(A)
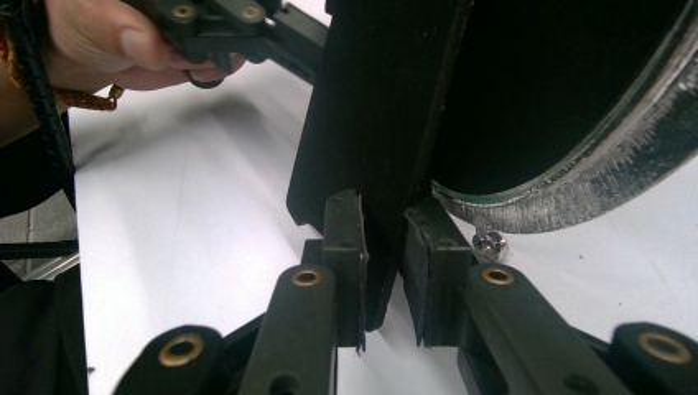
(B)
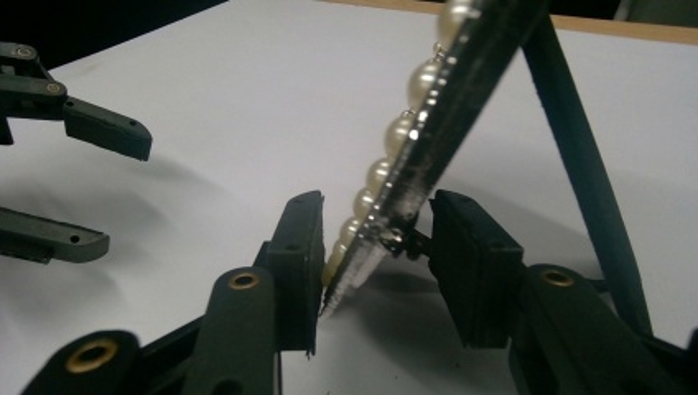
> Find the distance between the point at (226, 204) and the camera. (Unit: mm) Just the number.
202
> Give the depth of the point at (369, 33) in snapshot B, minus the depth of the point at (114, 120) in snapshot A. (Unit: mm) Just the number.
89
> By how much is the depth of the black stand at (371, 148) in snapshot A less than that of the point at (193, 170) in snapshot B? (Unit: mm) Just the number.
137
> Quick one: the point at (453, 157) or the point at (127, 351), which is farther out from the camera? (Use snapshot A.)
point at (127, 351)
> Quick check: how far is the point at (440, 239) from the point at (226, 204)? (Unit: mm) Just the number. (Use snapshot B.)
144
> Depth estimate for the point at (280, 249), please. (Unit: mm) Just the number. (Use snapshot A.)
162
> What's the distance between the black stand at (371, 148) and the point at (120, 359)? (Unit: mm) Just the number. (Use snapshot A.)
139
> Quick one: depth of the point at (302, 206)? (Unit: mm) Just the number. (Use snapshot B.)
92
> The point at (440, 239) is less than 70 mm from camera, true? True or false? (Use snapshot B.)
false
